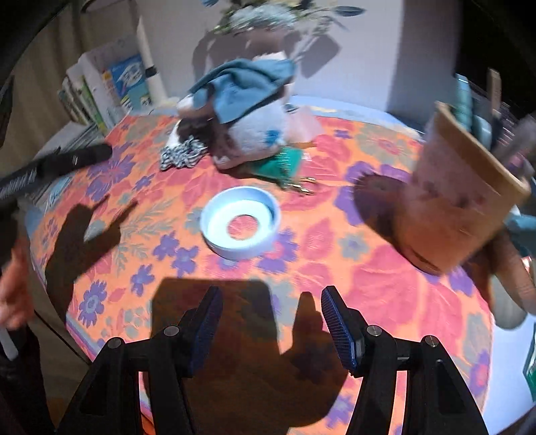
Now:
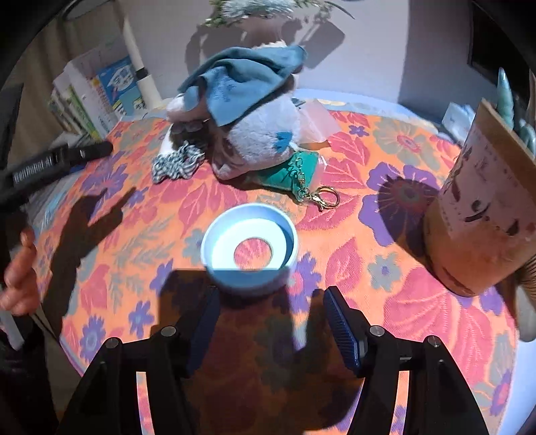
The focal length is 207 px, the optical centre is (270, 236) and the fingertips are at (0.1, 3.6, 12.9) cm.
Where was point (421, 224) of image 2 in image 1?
[391, 211]
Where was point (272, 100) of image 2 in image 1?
[266, 104]
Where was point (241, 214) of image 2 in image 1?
[235, 195]
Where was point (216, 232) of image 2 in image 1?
[213, 209]
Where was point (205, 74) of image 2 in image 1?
[214, 80]
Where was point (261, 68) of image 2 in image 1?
[258, 78]
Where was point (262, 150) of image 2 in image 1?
[255, 144]
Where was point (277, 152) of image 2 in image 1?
[268, 146]
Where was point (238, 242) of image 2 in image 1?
[231, 218]
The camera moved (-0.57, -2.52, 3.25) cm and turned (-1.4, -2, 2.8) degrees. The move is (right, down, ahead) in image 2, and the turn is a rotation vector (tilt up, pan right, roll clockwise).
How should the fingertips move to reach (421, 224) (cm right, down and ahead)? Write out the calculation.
Match in image 1: (391, 211)
Lens distortion: too large to triangulate
Depth by eye ≈ 14.6 cm
Right of the camera ≈ 13.2 cm
Down from the camera ≈ -1.0 cm
Offset = (right, down, depth) - fingertips = (13.2, -1.0, 14.6) - (0.1, 3.6, 12.9) = (13.1, -4.6, 1.7) cm
Would the fingertips close on that exact spot? no
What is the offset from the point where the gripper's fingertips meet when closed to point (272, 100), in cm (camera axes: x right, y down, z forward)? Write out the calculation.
Match in image 1: (266, 104)
Lens distortion: too large to triangulate
Depth by eye ≈ 12.6 cm
Right of the camera ≈ 0.1 cm
Down from the camera ≈ -9.8 cm
Offset = (right, down, depth) - fingertips = (0.1, -9.8, 12.6) - (0.1, 3.6, 12.9) = (0.0, -13.4, -0.3) cm
Would the fingertips close on that exact spot? no
